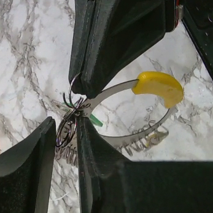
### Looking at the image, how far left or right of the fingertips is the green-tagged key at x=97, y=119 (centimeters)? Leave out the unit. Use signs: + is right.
4.4

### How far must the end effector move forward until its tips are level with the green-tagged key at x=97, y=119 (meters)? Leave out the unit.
0.160

